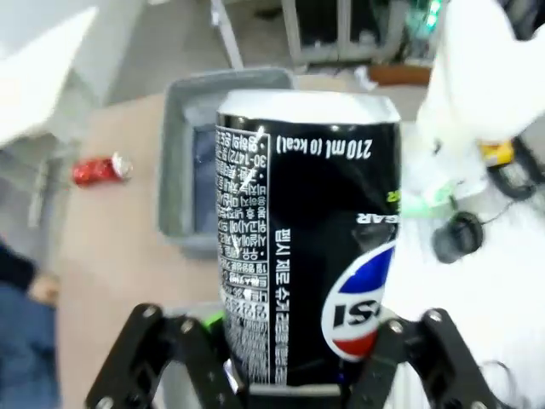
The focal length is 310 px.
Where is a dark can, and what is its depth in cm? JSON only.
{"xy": [307, 161], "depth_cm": 7.5}
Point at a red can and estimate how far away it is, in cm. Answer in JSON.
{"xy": [114, 168], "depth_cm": 53.3}
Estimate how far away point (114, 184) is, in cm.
56.8
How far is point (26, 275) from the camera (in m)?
0.574
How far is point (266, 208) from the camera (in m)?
0.080
